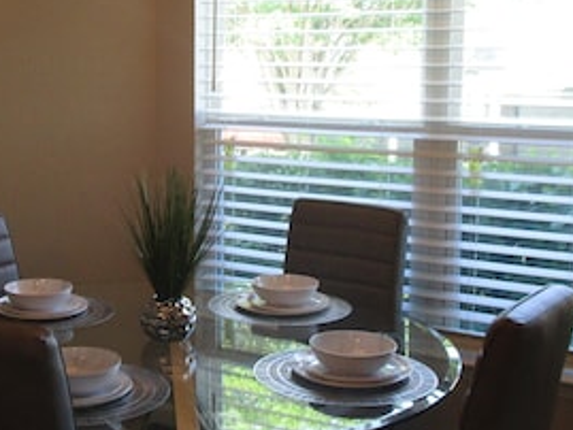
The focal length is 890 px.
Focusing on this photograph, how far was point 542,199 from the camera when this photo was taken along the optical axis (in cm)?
301

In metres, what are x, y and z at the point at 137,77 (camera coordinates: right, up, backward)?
(-0.60, 0.55, -3.50)

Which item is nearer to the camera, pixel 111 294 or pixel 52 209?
pixel 111 294

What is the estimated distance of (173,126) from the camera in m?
3.53

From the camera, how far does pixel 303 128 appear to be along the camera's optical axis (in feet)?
10.9

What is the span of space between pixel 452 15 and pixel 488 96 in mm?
296

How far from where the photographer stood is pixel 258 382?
2111mm

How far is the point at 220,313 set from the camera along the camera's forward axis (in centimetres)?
259

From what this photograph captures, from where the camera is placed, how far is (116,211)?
355 centimetres

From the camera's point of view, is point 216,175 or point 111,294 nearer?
point 111,294

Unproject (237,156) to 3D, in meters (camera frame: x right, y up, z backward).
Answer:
(-0.20, 0.23, -3.48)

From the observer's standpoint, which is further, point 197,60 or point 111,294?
point 197,60

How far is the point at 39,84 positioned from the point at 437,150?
1.55m

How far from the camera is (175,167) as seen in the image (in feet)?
11.6

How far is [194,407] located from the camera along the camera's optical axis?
6.50 ft

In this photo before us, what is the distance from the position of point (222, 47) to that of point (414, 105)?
79cm

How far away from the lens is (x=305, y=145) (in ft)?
11.0

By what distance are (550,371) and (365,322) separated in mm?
712

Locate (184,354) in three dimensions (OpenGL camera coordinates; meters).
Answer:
(-0.26, -0.35, -2.29)

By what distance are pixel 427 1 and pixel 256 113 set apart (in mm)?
757

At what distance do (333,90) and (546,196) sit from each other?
2.64ft
